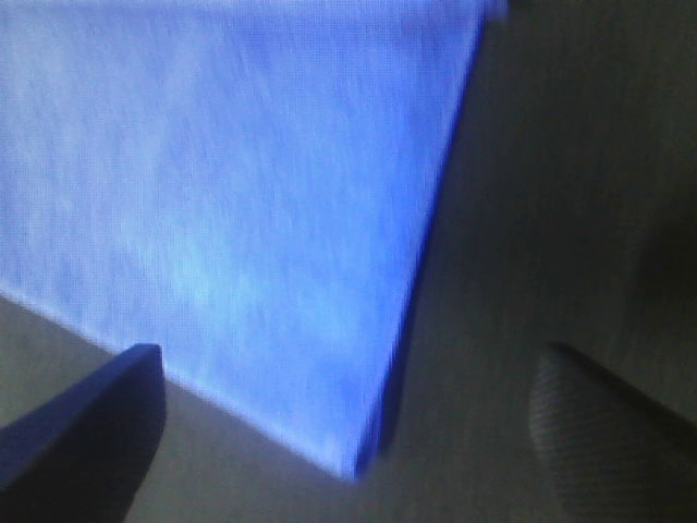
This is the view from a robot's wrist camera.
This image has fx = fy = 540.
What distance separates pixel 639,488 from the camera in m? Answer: about 0.08 metres
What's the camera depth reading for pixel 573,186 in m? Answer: about 0.15 metres
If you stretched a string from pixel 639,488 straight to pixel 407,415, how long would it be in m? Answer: about 0.11 metres
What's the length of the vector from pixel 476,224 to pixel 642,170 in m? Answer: about 0.04 metres
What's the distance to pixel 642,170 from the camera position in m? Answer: about 0.14 metres
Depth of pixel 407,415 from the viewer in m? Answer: about 0.19 metres
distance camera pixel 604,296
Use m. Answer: about 0.15 metres
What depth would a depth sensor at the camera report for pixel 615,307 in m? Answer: about 0.15 metres
